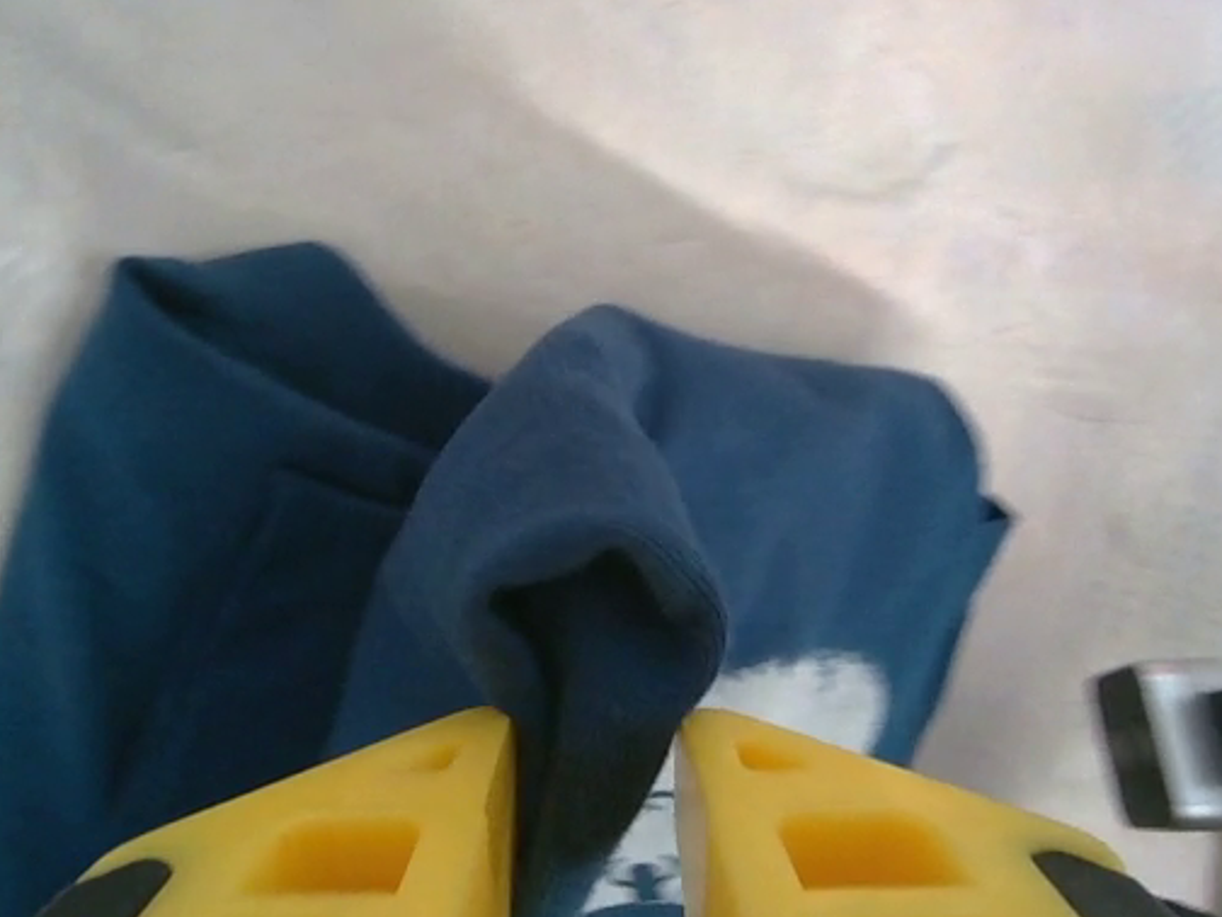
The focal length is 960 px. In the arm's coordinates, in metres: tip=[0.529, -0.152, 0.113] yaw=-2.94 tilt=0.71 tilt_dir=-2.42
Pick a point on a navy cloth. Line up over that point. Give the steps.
Navy cloth: pixel (592, 542)
Where the gripper would land: (597, 759)
Error right in the picture ~ 0.001 m
Error up in the picture ~ 0.021 m
Picture right, in the arm's axes = (cos(yaw), sin(yaw)) = (cos(-2.94), sin(-2.94)) = (-0.980, -0.200)
Picture up, in the arm's axes = (-sin(yaw), cos(yaw)) = (0.200, -0.980)
Move = error right * picture right + error up * picture up = 0.001 * (-0.980, -0.200) + 0.021 * (0.200, -0.980) = (0.003, -0.021) m
New position = tip + move = (0.529, -0.152) + (0.003, -0.021) = (0.532, -0.173) m
Distance to move = sqrt(0.003**2 + (-0.021)**2) = 0.021 m
Lined up already (within 0.02 m)? 0.021 >= 0.02, so no
